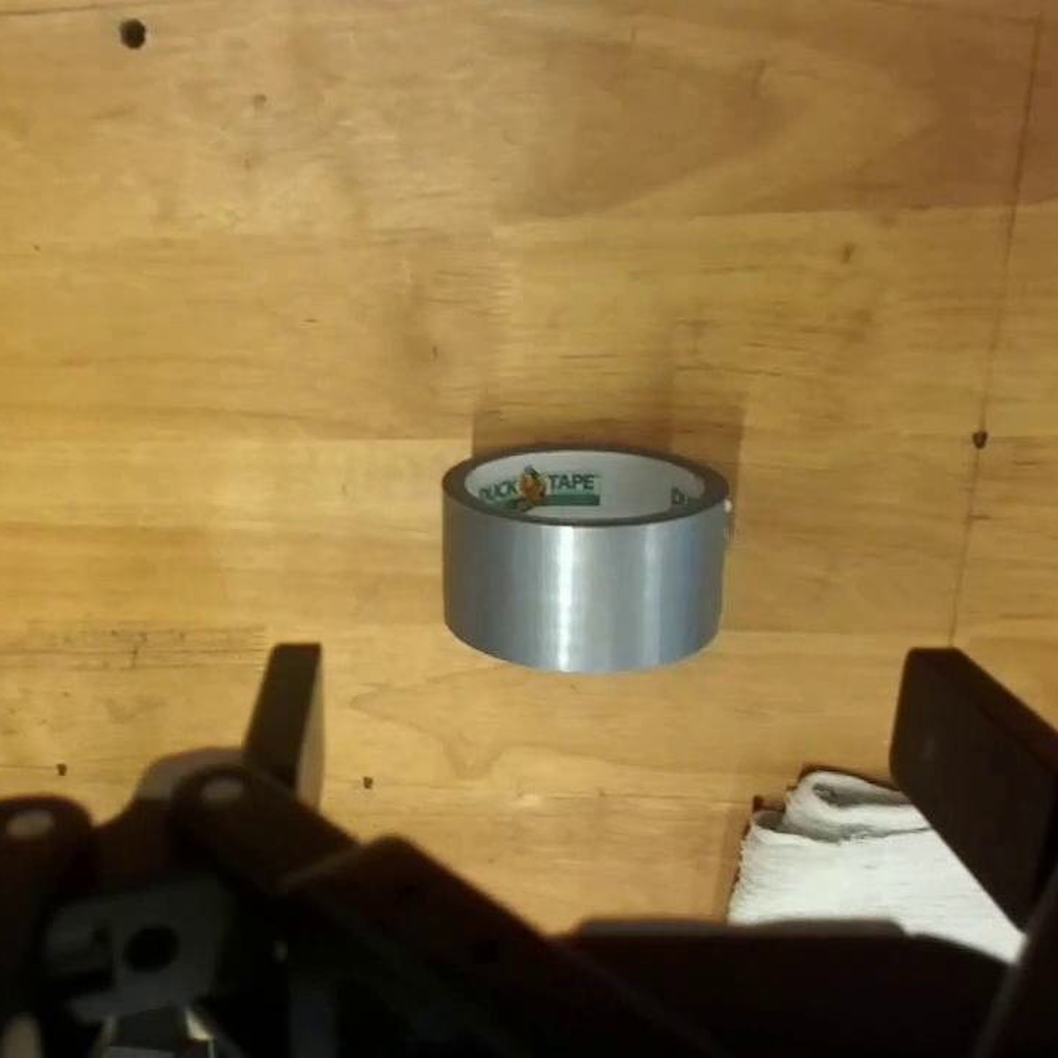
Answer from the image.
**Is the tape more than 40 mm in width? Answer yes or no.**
yes

